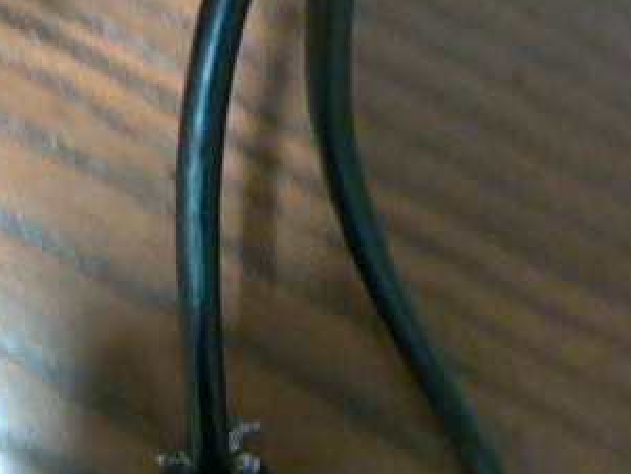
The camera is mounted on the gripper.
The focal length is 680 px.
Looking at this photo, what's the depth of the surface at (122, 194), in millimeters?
Roughly 97mm.
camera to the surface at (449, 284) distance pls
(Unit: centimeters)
Looks like 10.9cm.
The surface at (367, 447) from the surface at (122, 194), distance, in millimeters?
Just about 53mm.
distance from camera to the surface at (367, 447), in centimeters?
I'd say 10.3cm.
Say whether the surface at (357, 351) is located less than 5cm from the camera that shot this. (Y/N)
N.
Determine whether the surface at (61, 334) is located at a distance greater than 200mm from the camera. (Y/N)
N.
